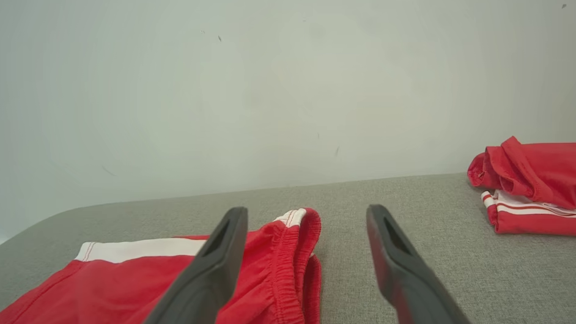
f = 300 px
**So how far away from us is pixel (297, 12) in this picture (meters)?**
around 0.512m

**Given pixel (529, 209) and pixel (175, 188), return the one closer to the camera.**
pixel (529, 209)

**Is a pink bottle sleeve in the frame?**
no

